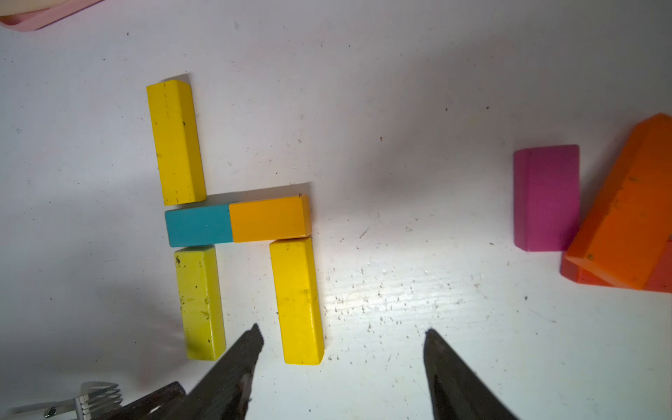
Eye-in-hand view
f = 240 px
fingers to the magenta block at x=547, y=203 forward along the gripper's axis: 6.7 centimetres
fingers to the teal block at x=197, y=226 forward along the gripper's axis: 9.8 centimetres
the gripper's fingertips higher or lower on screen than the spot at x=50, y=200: Lower
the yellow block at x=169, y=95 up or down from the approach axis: Up
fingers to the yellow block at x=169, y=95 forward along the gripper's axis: 13.4 centimetres
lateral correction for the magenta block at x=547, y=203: Right
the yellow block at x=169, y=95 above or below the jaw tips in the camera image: Above
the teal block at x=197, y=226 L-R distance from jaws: 11.2 centimetres to the left
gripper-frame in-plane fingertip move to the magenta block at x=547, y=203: 12.7 centimetres to the right and 2.7 centimetres up
